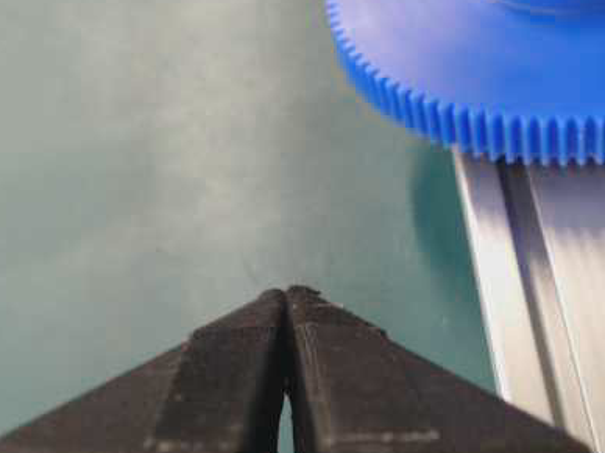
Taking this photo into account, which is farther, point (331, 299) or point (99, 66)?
point (99, 66)

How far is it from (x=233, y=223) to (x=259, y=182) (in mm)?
19

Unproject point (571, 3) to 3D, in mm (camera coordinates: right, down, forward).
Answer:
(76, -63, 290)

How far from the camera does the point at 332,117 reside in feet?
1.213

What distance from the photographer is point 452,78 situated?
285mm

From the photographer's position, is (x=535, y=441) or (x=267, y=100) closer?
(x=535, y=441)

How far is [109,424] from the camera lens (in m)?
0.087

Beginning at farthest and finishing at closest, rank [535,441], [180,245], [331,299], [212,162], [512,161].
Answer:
[212,162], [180,245], [331,299], [512,161], [535,441]

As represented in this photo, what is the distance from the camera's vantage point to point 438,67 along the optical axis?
0.949ft

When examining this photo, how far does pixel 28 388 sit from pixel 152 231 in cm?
7.0

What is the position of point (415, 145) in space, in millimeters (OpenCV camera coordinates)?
(39, -28, 350)

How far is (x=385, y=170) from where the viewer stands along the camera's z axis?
1.132 feet

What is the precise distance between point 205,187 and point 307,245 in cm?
5.1

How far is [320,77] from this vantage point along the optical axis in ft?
1.267

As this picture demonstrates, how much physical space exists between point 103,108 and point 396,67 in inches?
6.01

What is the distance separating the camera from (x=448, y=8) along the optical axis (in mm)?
306

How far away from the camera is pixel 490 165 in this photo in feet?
1.001

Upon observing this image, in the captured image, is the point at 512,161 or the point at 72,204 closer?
the point at 512,161

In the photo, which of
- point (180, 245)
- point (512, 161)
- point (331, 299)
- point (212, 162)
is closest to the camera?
point (512, 161)

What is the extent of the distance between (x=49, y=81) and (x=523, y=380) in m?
0.255

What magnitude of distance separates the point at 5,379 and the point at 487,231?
0.158 meters

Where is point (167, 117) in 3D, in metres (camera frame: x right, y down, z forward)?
(-0.052, -0.042, 0.391)

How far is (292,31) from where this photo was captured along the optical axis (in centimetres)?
40.9
